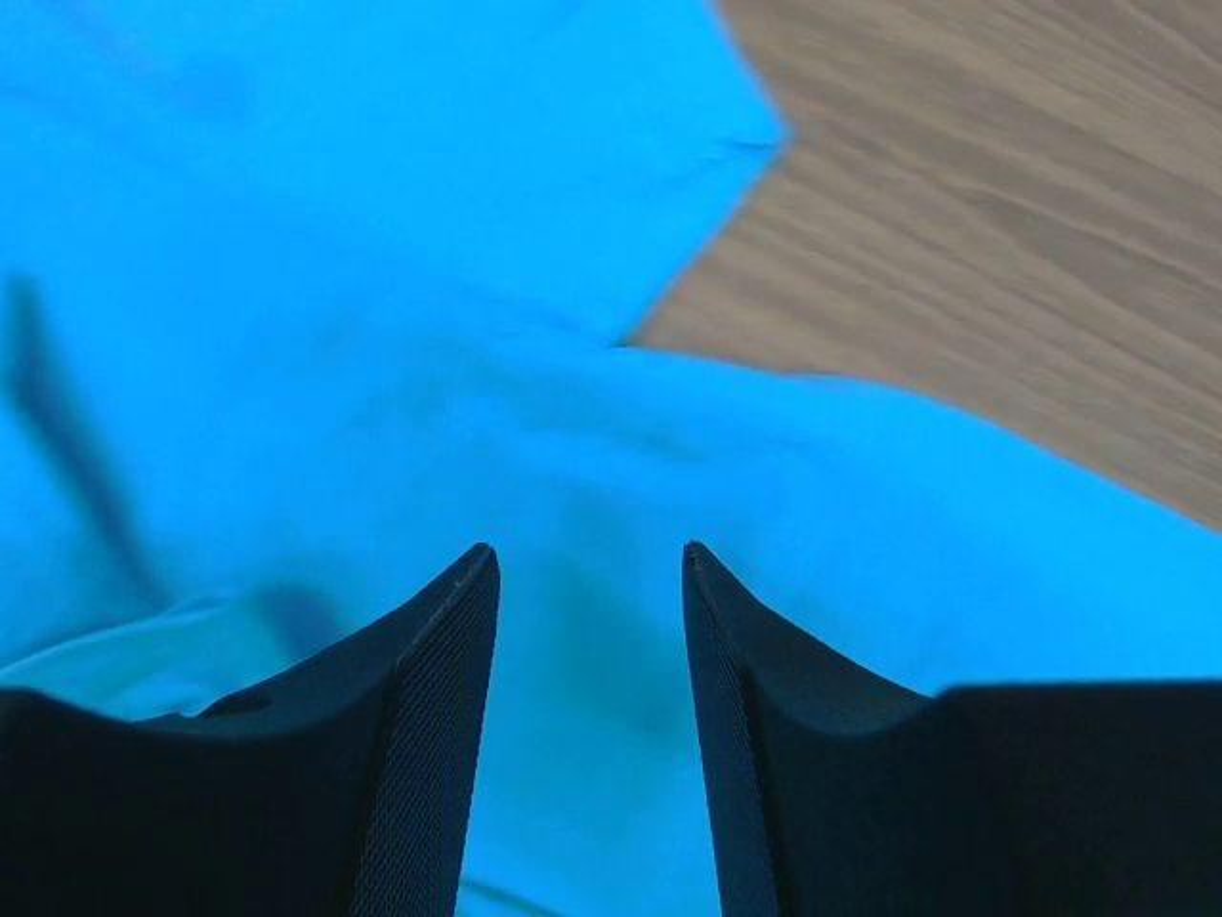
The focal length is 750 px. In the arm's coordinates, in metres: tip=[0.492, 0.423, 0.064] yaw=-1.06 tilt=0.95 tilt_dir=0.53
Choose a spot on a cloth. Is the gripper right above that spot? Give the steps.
Cloth: at (333, 329)
Going straight down, the gripper lands at: (596, 552)
Gap right in the image ≈ -0.066 m
Gap up in the image ≈ 0.058 m
Image right, in the arm's axes = (cos(yaw), sin(yaw)) = (cos(-1.06), sin(-1.06)) = (0.489, -0.872)
Image up, in the arm's axes = (-sin(yaw), cos(yaw)) = (0.872, 0.489)
Move = gap right × image right + gap up × image up = -0.066 × (0.489, -0.872) + 0.058 × (0.872, 0.489) = (0.018, 0.086) m
New position = tip + move = (0.492, 0.423) + (0.018, 0.086) = (0.510, 0.509) m
Length of the move = √(0.018² + 0.086²) = 0.088 m
Lined up (within 0.02 m)? 0.088 ≥ 0.02, so no
